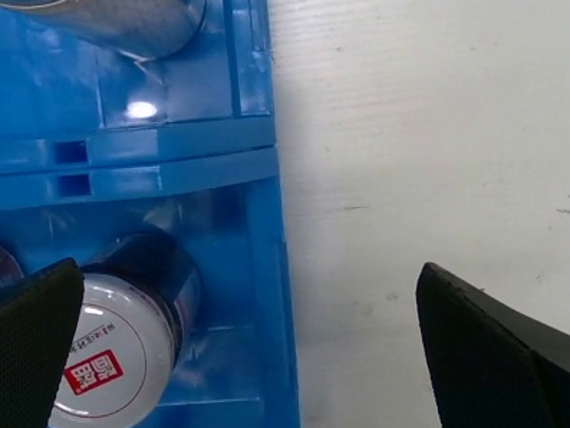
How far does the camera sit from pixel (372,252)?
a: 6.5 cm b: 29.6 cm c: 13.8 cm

b

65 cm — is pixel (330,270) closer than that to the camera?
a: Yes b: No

a

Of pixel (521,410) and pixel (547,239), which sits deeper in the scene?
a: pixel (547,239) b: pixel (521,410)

a

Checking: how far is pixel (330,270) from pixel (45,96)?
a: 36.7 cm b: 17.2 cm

b

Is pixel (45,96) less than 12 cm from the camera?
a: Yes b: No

b

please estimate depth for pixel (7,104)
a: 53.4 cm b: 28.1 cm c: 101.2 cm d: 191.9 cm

b

